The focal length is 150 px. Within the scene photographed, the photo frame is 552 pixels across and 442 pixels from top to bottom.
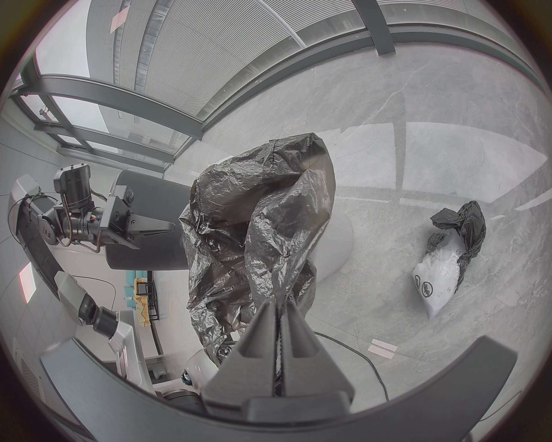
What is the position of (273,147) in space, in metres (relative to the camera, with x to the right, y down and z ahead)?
(-0.001, -0.061, 0.116)

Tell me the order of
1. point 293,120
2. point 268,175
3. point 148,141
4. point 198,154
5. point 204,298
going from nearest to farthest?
point 268,175
point 204,298
point 293,120
point 198,154
point 148,141

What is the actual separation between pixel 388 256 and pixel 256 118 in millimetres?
774

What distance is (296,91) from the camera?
49.2cm

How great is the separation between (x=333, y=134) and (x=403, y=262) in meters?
0.366

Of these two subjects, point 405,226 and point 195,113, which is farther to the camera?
point 195,113

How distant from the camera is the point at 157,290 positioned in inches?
89.45

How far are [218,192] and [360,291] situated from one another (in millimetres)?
331

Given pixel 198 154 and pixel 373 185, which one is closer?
pixel 373 185

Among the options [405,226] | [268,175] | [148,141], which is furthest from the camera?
[148,141]

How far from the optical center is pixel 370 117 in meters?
0.301

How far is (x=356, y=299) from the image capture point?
279mm

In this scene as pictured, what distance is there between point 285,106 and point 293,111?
72 mm

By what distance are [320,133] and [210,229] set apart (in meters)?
0.410

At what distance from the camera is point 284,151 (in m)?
0.112

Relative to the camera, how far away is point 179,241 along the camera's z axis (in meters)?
0.396

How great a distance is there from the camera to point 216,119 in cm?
99.3

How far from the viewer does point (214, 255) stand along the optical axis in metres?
0.192

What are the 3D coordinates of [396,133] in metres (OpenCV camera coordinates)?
(0.286, -0.206, 0.256)

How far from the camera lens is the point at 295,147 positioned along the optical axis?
10.8cm

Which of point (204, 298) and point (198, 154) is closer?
point (204, 298)

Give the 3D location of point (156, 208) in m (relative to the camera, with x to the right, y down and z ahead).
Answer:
(-0.328, -0.036, 0.345)

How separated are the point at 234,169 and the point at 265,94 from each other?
0.789 metres
